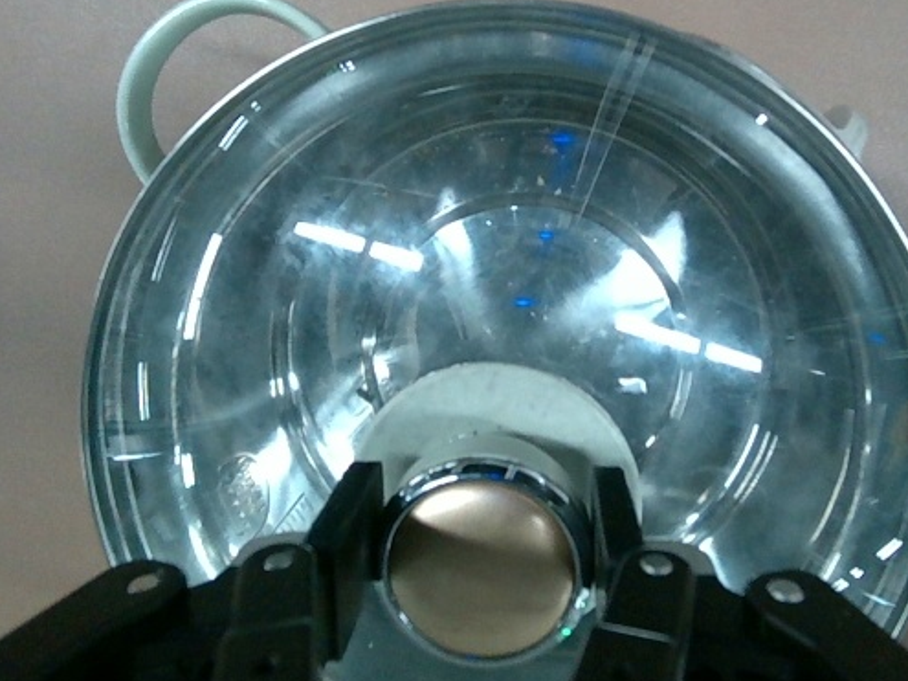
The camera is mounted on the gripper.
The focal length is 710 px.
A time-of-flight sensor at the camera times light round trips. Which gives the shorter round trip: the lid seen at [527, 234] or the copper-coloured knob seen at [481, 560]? the copper-coloured knob
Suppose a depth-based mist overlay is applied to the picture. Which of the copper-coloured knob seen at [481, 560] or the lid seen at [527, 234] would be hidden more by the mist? the lid
